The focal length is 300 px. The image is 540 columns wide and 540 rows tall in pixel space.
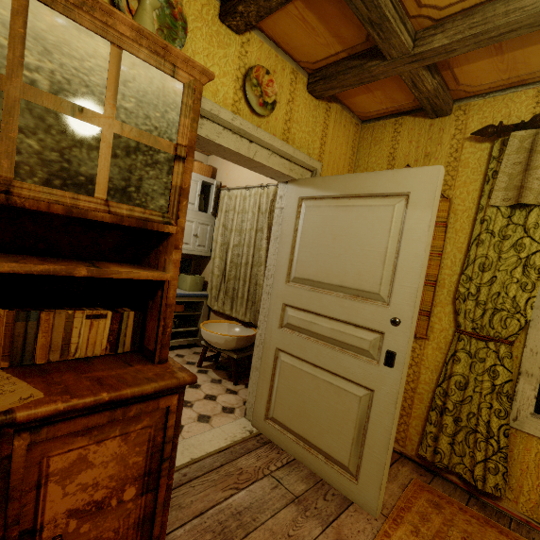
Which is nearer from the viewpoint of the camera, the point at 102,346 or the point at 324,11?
the point at 102,346

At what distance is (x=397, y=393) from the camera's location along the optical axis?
178 centimetres

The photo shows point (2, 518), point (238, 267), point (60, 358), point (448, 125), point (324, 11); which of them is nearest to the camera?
point (2, 518)

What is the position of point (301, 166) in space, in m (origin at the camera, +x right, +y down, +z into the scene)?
(0.24, -0.82, 2.42)

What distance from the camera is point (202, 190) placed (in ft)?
15.4

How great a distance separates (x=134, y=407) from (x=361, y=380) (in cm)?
139

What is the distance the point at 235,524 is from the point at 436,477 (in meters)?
1.65

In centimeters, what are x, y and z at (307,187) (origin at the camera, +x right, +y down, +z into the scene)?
(28, -63, 234)

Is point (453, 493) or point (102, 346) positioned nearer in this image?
point (102, 346)

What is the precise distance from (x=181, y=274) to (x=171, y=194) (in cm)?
336

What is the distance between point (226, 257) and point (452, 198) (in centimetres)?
263

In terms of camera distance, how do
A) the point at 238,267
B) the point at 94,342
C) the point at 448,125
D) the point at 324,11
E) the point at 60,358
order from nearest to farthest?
the point at 60,358 → the point at 94,342 → the point at 324,11 → the point at 448,125 → the point at 238,267

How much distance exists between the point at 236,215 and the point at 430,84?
2.53 meters

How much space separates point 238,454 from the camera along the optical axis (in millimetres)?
2212

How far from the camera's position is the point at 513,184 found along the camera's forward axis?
2.07m

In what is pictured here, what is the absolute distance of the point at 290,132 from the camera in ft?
7.64

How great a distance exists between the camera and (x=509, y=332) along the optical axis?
2.06m

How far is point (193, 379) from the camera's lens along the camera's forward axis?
3.99ft

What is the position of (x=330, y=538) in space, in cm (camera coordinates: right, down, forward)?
(33, 148, 166)

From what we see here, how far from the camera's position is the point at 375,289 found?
6.29 feet

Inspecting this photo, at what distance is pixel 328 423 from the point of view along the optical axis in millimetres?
2071

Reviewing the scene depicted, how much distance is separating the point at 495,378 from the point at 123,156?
2.54 meters
